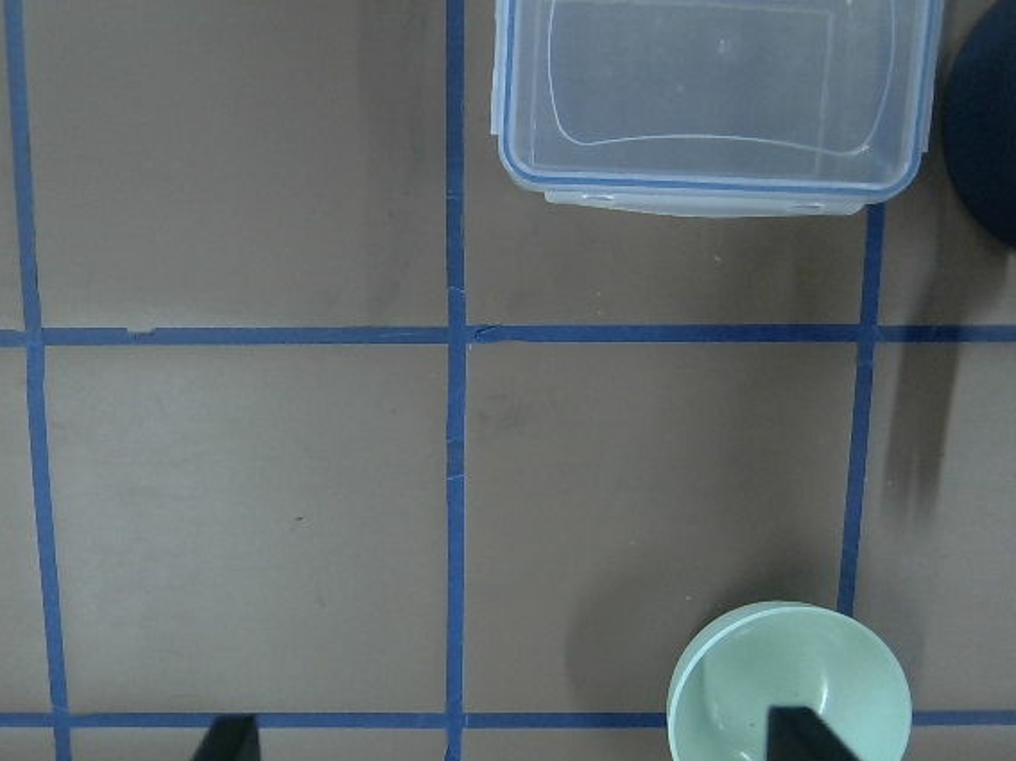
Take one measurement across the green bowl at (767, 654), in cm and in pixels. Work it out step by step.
Actual span ≈ 13.1 cm
Opposite edges: (673, 755), (894, 658)
Span in pixels = sqrt((894 - 673)^2 + (755 - 658)^2) = 241 px
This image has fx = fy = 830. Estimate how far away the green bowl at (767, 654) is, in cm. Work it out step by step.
Depth = focal length * actual span / span in pixels = 830 * 13.1 / 241 = 45.1 cm
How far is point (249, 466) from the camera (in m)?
0.492
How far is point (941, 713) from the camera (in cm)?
51.5
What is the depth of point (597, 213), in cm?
46.8
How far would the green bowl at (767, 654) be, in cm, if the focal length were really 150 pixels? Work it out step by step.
Depth = focal length * actual span / span in pixels = 150 * 13.1 / 241 = 8.2 cm
